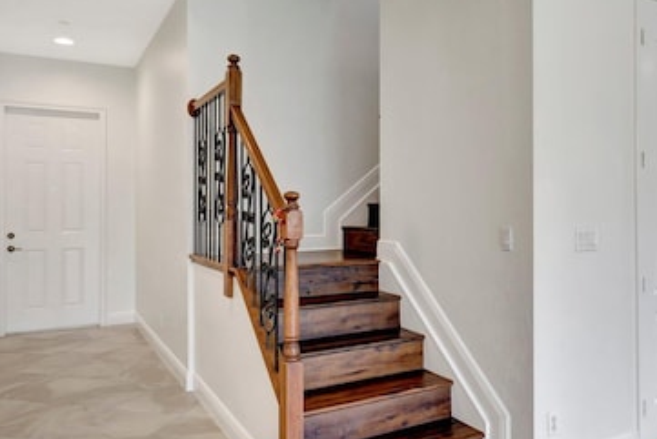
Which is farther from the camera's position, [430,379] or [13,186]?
[13,186]

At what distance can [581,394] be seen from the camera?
8.36 ft

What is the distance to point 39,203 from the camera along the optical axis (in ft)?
20.2

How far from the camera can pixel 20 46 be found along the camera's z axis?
18.9 feet

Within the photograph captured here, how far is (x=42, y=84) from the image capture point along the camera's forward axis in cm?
610

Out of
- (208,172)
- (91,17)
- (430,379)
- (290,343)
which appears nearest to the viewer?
(290,343)

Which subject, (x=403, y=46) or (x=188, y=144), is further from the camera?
(x=188, y=144)

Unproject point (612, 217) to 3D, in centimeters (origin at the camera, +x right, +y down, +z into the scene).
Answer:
(139, -1, 262)

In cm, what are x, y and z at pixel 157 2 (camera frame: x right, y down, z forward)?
(-131, -168, 443)

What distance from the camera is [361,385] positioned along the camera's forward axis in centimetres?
283

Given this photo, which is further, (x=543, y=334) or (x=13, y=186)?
(x=13, y=186)

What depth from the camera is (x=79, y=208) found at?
20.6 ft

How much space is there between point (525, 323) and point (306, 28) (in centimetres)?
298

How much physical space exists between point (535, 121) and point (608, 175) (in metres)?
0.55

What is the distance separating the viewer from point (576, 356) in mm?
2526

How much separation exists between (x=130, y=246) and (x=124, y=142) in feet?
3.77

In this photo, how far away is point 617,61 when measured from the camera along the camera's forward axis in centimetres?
263

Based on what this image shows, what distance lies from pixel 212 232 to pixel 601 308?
2.43 m

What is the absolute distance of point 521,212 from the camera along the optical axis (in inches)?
96.6

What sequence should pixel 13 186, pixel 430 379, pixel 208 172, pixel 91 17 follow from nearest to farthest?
pixel 430 379
pixel 208 172
pixel 91 17
pixel 13 186

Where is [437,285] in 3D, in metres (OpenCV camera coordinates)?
(0.60, 0.35, 3.00)

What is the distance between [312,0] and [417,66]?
1.70m

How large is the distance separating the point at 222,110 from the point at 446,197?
1565mm
